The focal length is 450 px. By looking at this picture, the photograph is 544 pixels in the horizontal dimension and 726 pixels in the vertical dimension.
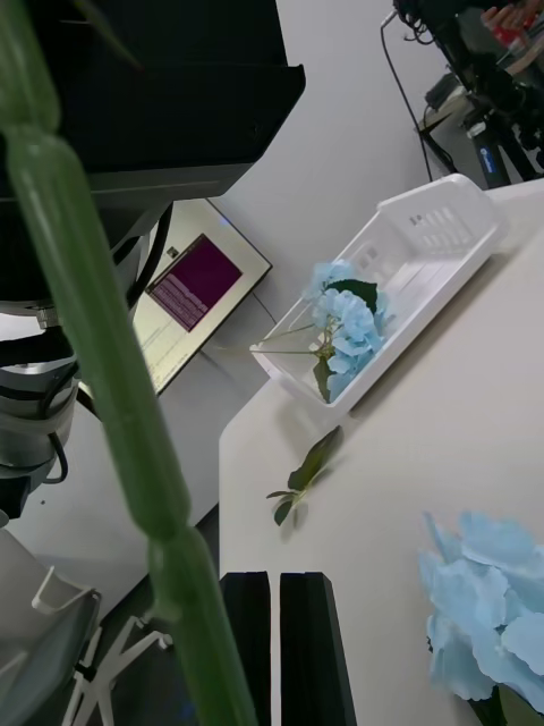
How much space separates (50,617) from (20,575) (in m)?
0.250

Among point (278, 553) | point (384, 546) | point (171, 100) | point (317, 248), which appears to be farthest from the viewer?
point (317, 248)

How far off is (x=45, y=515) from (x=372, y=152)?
264.2cm

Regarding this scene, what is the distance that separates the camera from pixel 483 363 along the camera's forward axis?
1.545 ft

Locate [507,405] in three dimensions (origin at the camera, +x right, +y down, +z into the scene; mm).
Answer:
(219, 37, 402)

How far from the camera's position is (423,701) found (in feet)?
0.924

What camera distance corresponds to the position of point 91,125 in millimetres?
75

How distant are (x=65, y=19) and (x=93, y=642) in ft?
10.652

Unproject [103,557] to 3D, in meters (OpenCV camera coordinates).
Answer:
(-0.984, 1.169, 2.681)

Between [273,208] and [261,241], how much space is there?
0.169 meters

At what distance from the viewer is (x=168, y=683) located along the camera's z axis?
1.852 meters

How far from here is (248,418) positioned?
95.7 centimetres

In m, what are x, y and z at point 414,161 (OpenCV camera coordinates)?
(0.742, -1.018, 2.220)

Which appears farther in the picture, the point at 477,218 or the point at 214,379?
the point at 214,379

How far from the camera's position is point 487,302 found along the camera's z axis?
1.788 feet

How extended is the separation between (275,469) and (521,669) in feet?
1.731

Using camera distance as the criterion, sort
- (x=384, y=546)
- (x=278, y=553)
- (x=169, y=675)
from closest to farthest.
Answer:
(x=384, y=546) → (x=278, y=553) → (x=169, y=675)

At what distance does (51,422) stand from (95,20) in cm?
30.7

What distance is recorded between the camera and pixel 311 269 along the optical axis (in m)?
2.304

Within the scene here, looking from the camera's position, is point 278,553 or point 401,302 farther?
point 401,302

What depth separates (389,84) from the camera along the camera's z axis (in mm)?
2090

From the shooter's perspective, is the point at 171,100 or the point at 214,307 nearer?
the point at 171,100

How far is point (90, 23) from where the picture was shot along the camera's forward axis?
7.2cm
